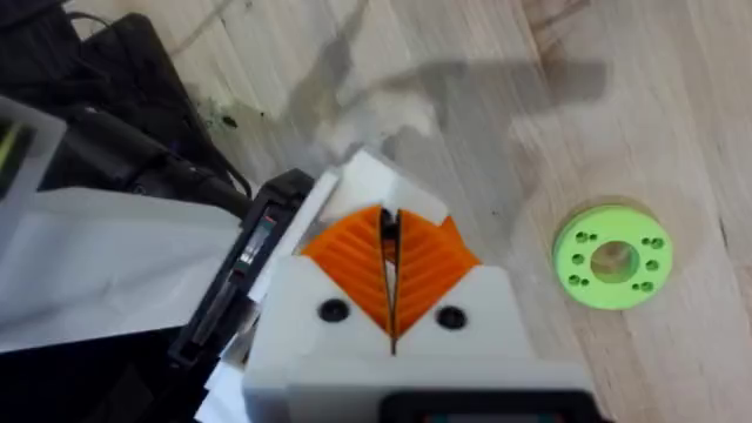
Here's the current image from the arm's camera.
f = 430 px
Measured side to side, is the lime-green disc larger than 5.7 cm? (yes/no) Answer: Yes
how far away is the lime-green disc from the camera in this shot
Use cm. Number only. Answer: 36.8
